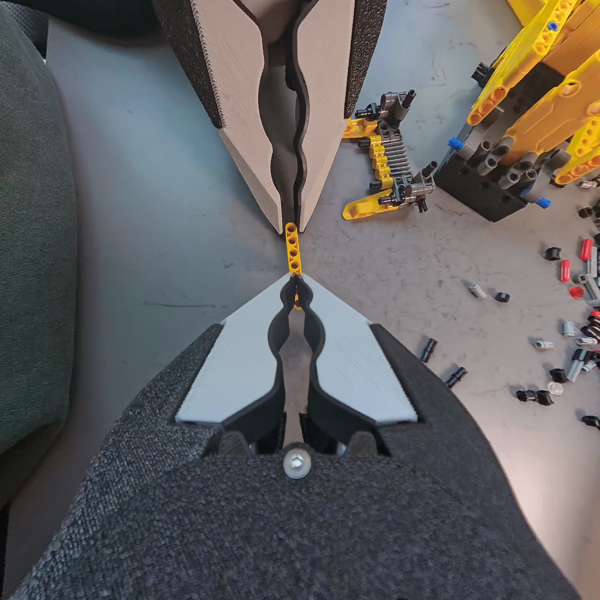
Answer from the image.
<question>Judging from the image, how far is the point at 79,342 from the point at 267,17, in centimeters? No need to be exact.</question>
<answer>Close to 19cm.</answer>
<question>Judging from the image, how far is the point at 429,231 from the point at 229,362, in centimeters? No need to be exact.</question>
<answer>Close to 17cm.</answer>
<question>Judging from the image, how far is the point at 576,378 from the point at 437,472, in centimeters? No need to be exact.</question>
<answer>Close to 20cm.</answer>
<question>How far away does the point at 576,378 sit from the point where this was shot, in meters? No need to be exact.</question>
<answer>The camera is 0.17m from the point at 576,378.</answer>
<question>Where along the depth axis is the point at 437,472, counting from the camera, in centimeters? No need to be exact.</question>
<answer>The point at 437,472 sits about 5cm away.</answer>
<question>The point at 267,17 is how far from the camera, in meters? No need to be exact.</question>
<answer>0.12m.</answer>
